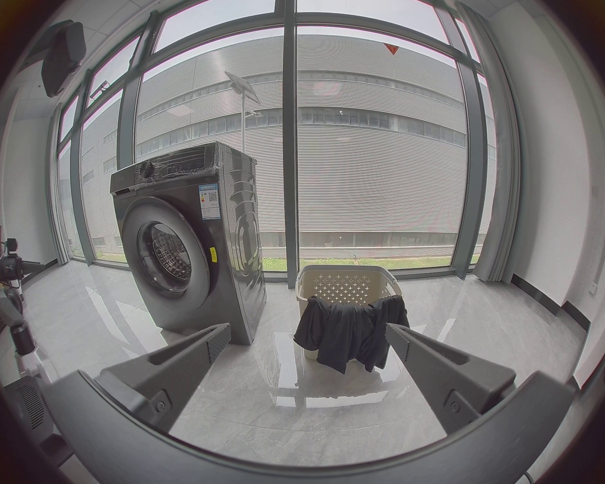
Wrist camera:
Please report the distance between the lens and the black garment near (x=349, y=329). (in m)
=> 0.471 m
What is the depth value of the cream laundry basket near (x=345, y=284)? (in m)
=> 0.739 m
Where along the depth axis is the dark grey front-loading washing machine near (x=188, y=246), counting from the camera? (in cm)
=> 47.8 cm
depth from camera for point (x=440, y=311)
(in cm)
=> 79.8 cm
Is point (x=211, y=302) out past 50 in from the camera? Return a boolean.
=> false
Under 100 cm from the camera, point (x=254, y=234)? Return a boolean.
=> true
